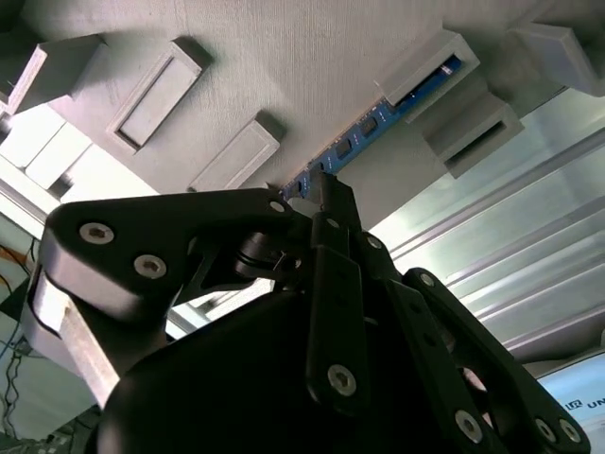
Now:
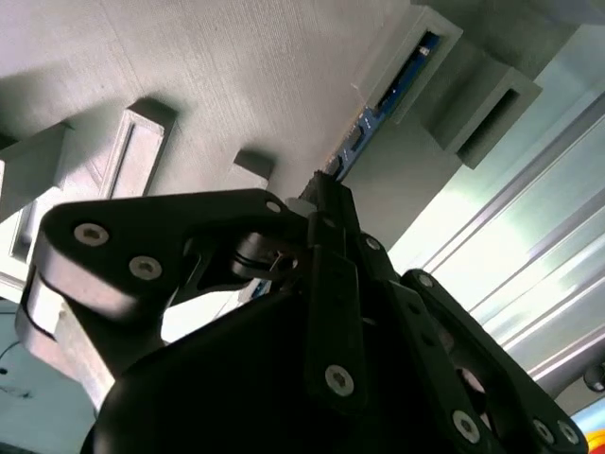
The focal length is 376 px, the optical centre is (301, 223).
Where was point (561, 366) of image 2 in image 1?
hidden
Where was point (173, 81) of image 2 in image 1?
[219, 30]
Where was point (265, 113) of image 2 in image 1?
[293, 83]
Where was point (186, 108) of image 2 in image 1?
[223, 58]
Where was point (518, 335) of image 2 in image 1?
hidden
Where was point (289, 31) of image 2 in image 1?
[337, 19]
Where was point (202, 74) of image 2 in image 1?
[248, 32]
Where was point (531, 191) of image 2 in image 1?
[489, 213]
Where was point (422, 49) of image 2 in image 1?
[444, 68]
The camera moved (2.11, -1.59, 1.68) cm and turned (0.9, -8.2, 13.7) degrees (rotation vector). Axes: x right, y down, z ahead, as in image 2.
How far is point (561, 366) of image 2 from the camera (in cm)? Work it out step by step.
In image 1: hidden, so can't triangulate
Depth ≈ 24.1 cm
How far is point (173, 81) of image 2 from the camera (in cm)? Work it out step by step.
In image 1: (219, 30)
Lens distortion: small
Corrected for the turn = (219, 30) rotated by (-0.9, 8.2, -13.7) degrees = (233, 60)
Parallax in x = 233 - 173 = 60 px
Pixels from centre = 233 - 301 = -68 px
Depth = (focal length * move right - pixels from centre * move ahead) / parallax = (376 * 2.11 - (-68) * 1.68) / 60 = (793.36 - (-114.24)) / 60 = 907.6 / 60 = 15.1 cm
